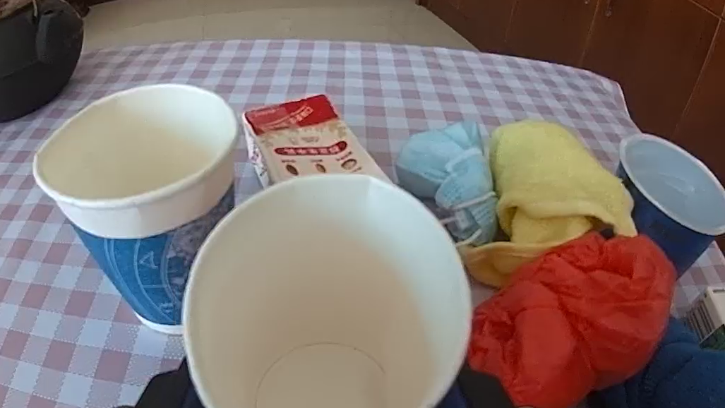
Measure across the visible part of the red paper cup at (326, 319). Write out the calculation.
Actual span: about 6.3 cm
Endpoints: (183, 319), (471, 319)
Span in the image = 471 - 183 = 288 px
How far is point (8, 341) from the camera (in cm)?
16.3
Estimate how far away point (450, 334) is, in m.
0.09
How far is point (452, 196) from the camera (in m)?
0.20
